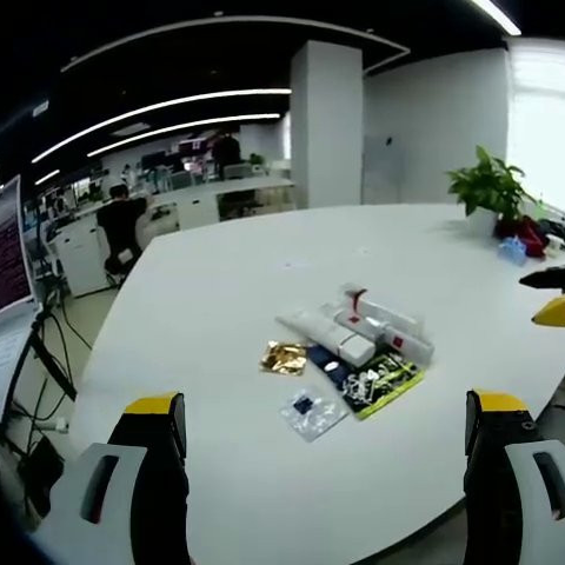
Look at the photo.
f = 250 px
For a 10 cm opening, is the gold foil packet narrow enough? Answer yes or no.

yes

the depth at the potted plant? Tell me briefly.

76.6 cm, roughly.

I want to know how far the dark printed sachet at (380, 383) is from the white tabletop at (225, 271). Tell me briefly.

I'd say 47.2 cm.

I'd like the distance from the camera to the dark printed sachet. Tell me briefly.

About 30.6 cm.

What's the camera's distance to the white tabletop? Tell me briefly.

It's about 60.7 cm away.

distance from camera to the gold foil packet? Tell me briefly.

It's roughly 35.4 cm from the lens.

